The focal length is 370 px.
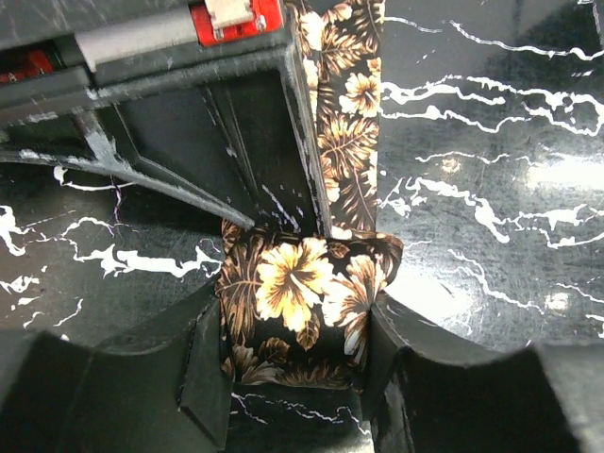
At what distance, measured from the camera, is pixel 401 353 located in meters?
0.070

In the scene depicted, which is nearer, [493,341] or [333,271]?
[333,271]

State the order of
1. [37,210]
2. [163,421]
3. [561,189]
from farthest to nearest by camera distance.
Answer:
[561,189] > [37,210] > [163,421]

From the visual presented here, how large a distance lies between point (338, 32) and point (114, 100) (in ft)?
0.332

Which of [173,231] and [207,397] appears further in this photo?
[173,231]

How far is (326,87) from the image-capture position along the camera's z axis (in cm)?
14.8

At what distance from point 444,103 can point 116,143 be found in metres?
0.153

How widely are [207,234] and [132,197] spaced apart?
3.6 cm

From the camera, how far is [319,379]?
10.8cm

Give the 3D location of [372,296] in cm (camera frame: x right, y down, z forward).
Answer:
(1.9, 1.9, 10.4)

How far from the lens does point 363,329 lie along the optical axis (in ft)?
0.334

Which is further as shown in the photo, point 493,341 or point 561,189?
point 561,189

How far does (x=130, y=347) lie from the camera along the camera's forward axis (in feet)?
0.228

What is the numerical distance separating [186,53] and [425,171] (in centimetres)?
12.4

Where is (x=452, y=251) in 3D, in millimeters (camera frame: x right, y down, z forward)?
(68, 10, 166)

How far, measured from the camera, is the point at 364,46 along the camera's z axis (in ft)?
0.504

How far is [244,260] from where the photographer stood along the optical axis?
10.7 centimetres

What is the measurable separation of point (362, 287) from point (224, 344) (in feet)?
0.138

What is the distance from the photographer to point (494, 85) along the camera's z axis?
0.191 metres

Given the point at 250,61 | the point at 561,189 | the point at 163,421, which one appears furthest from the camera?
the point at 561,189

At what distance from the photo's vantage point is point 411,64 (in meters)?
0.189

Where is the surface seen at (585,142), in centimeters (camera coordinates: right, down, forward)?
(14.6, -4.5, 18.8)

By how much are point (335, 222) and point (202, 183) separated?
0.171 ft
